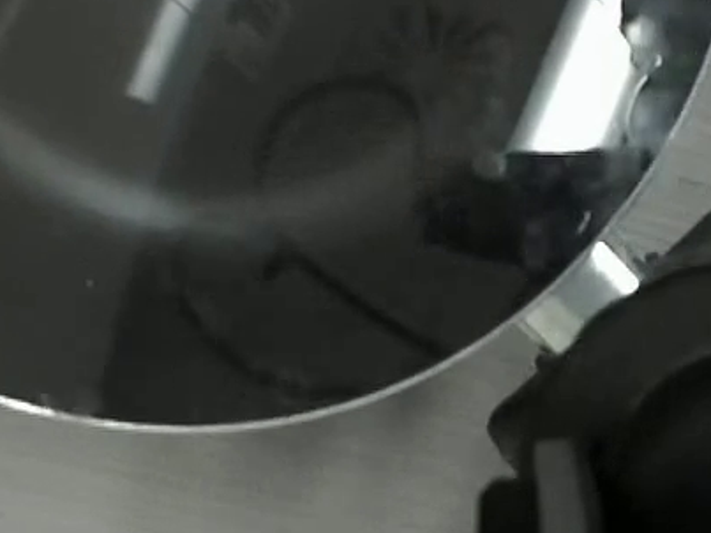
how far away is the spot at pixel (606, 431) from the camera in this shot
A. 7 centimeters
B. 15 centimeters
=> B
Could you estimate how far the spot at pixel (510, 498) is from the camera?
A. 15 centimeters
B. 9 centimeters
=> A
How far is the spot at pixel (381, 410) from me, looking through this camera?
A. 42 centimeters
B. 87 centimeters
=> A
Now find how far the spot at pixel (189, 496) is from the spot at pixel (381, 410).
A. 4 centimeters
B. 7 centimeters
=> B
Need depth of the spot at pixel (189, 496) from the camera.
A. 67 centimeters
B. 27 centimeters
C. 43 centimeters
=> C
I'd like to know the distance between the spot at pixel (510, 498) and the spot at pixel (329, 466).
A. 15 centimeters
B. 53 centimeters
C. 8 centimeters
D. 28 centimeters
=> D
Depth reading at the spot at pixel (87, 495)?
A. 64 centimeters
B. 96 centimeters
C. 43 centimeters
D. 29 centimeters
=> C
